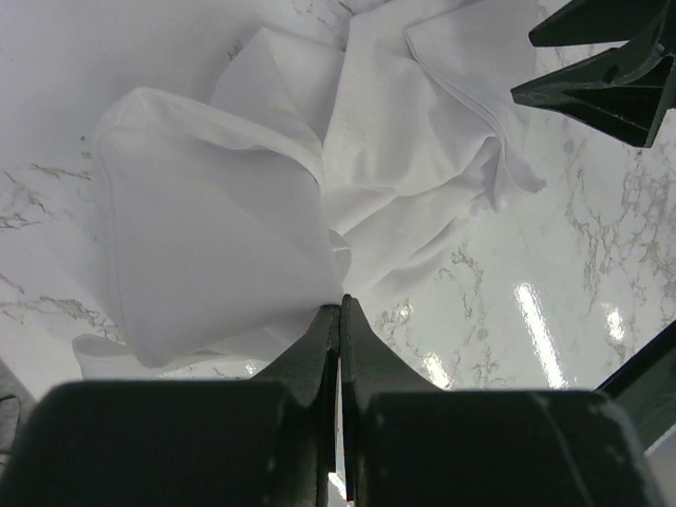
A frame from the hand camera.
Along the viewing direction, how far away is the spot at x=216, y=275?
18.3cm.
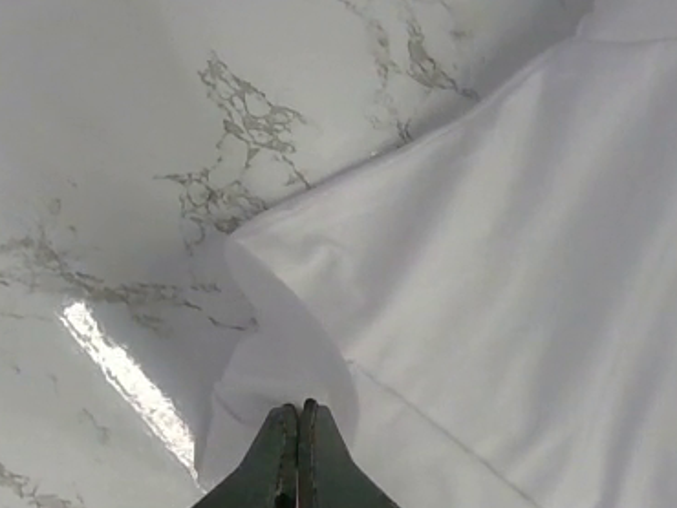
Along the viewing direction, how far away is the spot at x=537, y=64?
34.5cm.
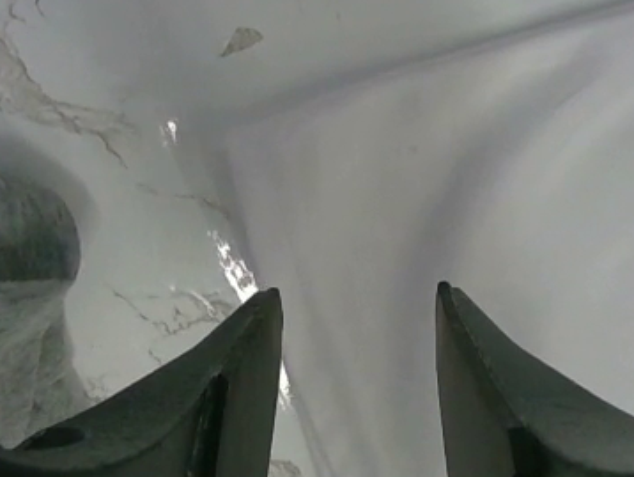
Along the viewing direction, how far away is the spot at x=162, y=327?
21.4cm.
